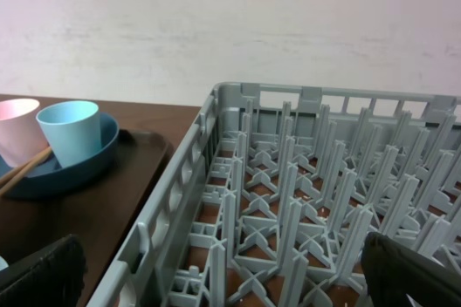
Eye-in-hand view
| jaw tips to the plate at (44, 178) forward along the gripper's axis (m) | 0.214 |
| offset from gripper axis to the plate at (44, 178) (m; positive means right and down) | (-0.203, 0.089) |
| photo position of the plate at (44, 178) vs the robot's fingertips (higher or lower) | higher |
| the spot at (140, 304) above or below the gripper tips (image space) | below |
